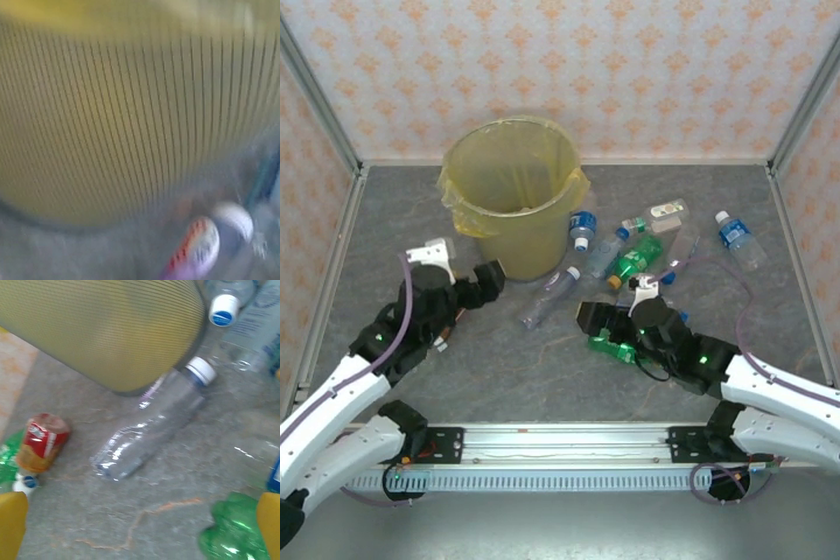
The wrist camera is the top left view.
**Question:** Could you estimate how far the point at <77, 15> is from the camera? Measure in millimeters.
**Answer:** About 150 millimeters from the camera.

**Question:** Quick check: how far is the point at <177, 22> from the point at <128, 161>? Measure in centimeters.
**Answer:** Around 10.3 centimeters, point to point.

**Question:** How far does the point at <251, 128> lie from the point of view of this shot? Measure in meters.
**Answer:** Around 0.210 meters.

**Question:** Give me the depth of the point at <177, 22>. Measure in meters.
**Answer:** Somewhere near 0.140 meters.

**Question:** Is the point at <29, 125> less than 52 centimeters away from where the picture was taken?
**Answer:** yes

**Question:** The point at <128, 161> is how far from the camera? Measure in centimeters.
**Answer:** I'd say 23.1 centimeters.

